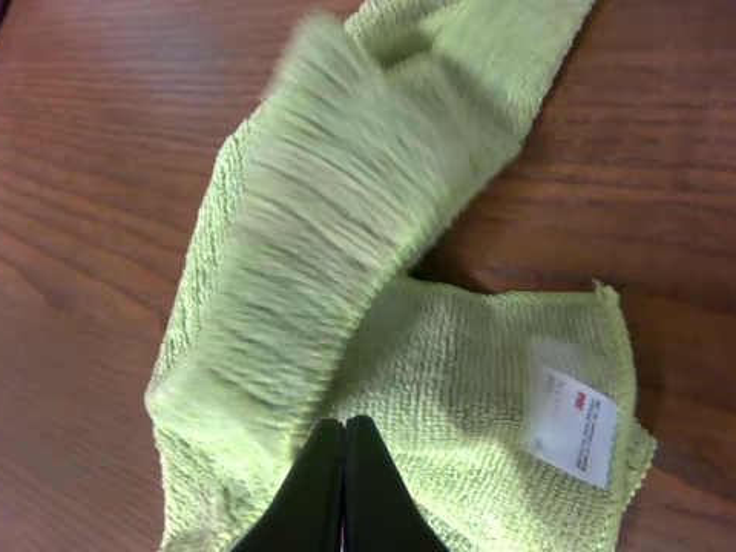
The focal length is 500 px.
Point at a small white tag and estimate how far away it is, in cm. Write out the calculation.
Pixel: (572, 414)
Edges: (565, 472), (580, 382)
Span in the image = √((580 - 565)² + (472 - 382)²) = 91 px
Physical span ≈ 2.1 cm
Depth = focal length · physical span / span in the image = 500 · 2.1 / 91 = 11.5 cm
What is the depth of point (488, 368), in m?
0.124
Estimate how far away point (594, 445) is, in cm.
11.6
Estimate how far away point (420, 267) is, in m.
0.168
